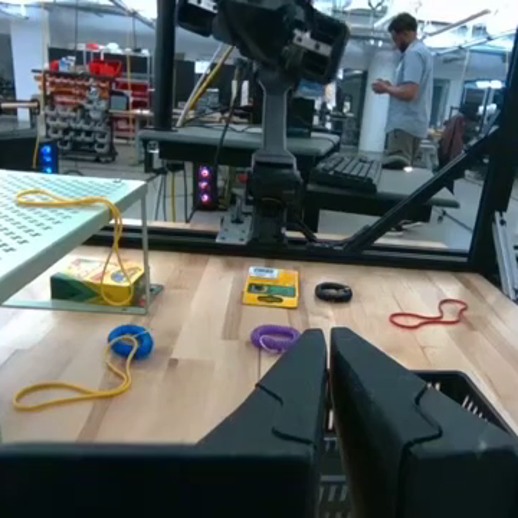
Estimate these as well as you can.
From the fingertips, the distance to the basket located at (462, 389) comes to 11.5 inches.
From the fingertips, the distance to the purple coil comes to 15.9 inches.
